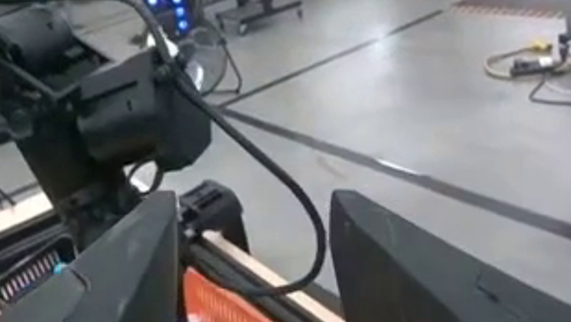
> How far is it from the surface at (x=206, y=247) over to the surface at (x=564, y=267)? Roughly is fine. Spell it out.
One hundred fifty-five centimetres.
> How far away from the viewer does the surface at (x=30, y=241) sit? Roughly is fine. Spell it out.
Seventy-three centimetres.
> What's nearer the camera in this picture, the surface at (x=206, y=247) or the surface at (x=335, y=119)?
The surface at (x=206, y=247).
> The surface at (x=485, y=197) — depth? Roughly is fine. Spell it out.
Two hundred thirty-one centimetres.
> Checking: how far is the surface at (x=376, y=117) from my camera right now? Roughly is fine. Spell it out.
Three hundred seven centimetres.
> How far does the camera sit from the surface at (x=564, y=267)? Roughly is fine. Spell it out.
One hundred ninety-two centimetres.
